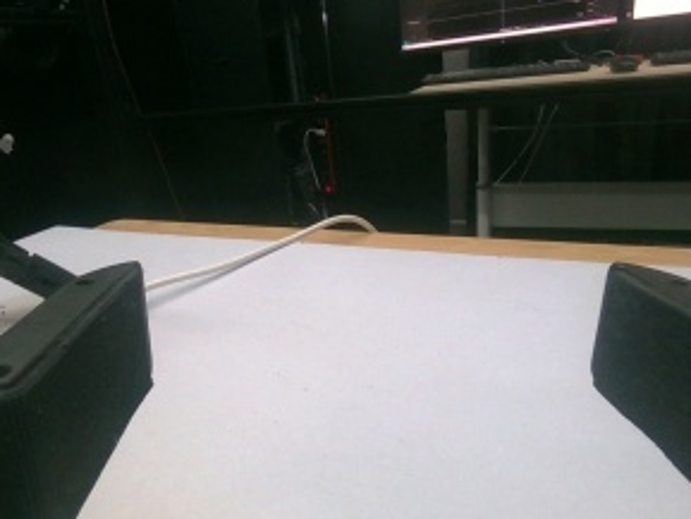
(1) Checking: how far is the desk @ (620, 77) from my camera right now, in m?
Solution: Roughly 1.086 m.
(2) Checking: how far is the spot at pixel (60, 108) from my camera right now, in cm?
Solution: Somewhere near 149.6 cm.
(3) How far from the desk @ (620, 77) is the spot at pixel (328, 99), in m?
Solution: Looks like 1.406 m.
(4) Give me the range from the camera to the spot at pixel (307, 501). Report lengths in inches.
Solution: Estimated at 8.8 in.
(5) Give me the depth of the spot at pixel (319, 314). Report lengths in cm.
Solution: Roughly 38.7 cm.
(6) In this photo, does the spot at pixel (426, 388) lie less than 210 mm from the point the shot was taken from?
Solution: no
